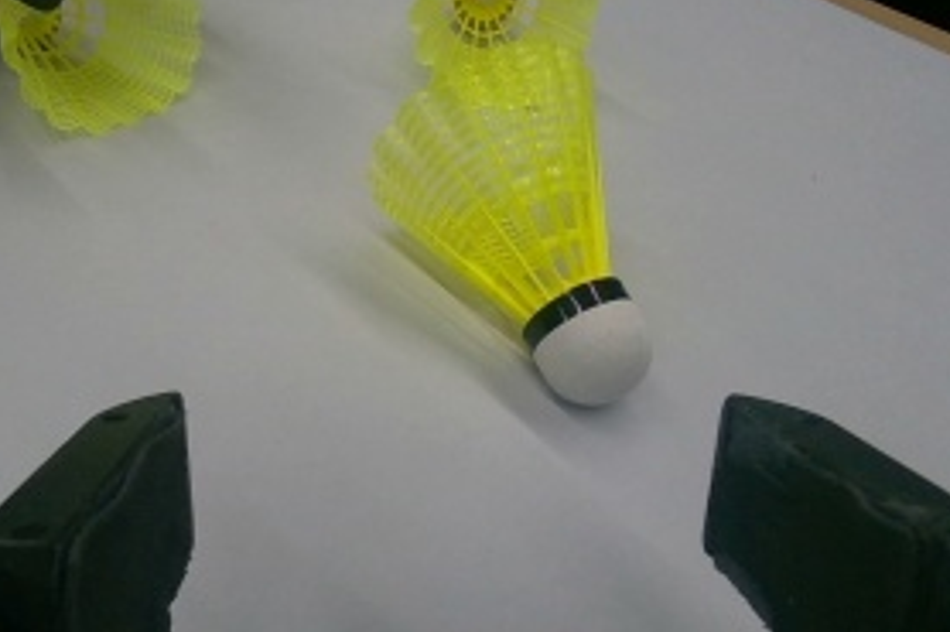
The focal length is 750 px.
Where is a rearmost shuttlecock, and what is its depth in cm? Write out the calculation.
Position in the image: (473, 15)
Edges: (415, 25), (592, 25)
Size in the image = 592 - 415 = 177 px
Real size ≈ 6.3 cm
Depth = focal length × real size / size in the image = 750 × 6.3 / 177 = 26.7 cm
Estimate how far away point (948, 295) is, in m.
0.231
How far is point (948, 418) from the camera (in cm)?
19.6
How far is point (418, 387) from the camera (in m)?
0.180
